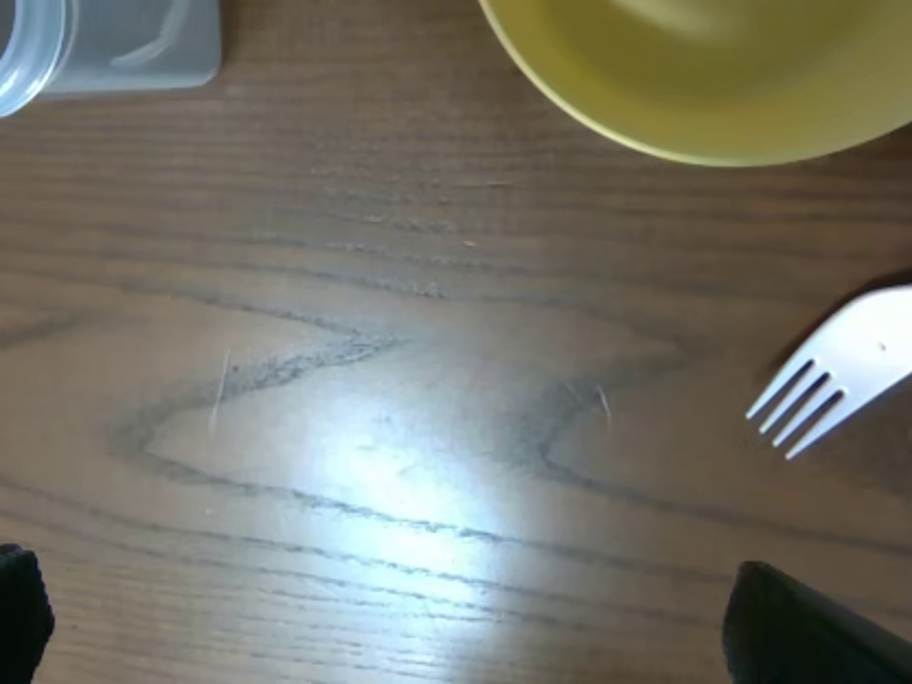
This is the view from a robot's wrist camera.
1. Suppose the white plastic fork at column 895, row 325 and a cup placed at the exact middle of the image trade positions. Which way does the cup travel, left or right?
right
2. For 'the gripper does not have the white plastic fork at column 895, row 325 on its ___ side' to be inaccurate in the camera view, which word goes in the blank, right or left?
right
